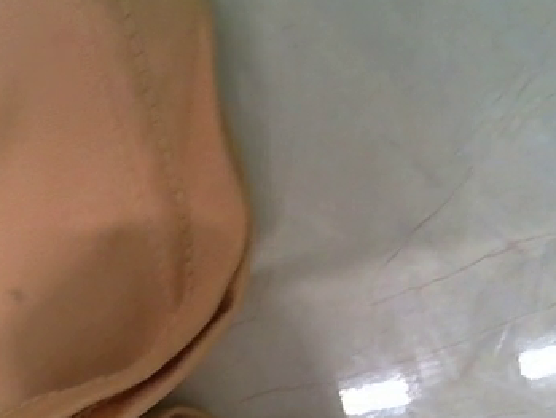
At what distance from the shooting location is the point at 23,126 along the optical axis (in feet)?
0.354

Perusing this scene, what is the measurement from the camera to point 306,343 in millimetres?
121

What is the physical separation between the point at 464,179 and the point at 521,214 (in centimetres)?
1.2

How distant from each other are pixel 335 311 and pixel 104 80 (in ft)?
0.193

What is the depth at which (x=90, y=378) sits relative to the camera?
0.123 meters

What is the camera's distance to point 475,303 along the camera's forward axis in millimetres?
116

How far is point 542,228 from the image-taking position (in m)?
0.112

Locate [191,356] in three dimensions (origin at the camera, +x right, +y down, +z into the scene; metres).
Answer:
(-0.016, 0.027, 0.113)

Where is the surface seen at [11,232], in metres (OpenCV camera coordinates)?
(-0.050, 0.004, 0.114)

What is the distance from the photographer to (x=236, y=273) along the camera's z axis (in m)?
0.113

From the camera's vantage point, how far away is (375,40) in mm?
105

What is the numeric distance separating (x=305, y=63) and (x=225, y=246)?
0.034m

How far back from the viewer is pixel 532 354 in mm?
118

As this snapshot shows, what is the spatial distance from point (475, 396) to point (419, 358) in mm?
14

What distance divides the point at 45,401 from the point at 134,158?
0.160 feet

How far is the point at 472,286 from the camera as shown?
115 millimetres

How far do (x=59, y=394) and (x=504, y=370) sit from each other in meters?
0.084

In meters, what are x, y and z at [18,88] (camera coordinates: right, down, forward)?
(-0.045, -0.021, 0.106)
